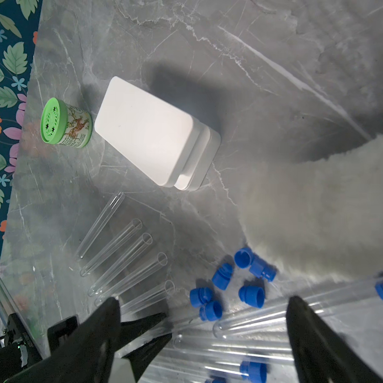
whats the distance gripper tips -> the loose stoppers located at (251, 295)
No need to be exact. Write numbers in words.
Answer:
four inches
